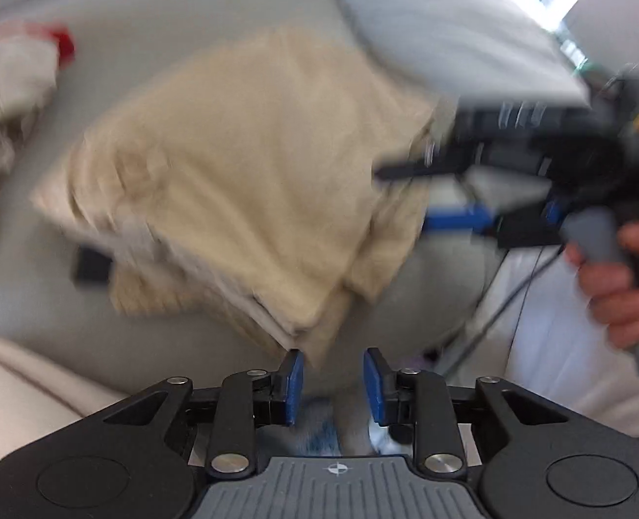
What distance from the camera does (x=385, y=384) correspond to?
0.10 metres

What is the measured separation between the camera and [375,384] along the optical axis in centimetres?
10.2

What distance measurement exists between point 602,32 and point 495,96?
1172 millimetres

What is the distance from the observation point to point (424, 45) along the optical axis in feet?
1.24

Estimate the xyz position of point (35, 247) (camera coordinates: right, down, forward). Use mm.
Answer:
(-197, -10, 194)

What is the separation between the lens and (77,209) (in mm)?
187

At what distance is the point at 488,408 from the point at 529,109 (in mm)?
121

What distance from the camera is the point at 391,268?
0.22m

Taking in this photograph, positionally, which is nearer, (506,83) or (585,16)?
(506,83)

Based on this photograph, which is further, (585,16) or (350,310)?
(585,16)

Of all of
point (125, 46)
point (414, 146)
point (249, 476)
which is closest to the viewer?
point (249, 476)

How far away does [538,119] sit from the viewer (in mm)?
123

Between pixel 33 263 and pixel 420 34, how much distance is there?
0.47 meters

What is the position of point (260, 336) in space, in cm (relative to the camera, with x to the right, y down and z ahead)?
(-3.4, 4.4, 20.6)

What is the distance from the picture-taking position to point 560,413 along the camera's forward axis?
66 millimetres

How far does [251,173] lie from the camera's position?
225 mm

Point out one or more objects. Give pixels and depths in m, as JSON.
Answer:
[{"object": "folded tan garment", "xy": [257, 180], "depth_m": 0.224}]

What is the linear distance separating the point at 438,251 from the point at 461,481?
23.6cm
